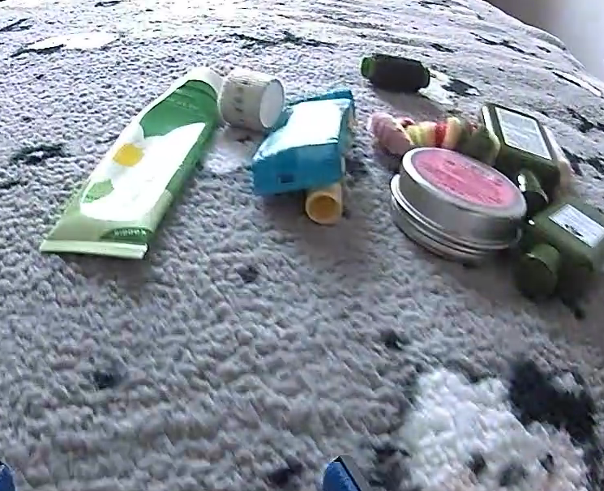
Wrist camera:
Which of the point at (71, 286) and the point at (490, 149) is the camera farther from? the point at (490, 149)
Which of the point at (372, 464) and the point at (24, 135) is the camera farther from? the point at (24, 135)
Which of the point at (367, 443) and the point at (149, 262) is the camera farther from? the point at (149, 262)
Is the point at (264, 117) more than 50 centimeters from where the picture was taken? no
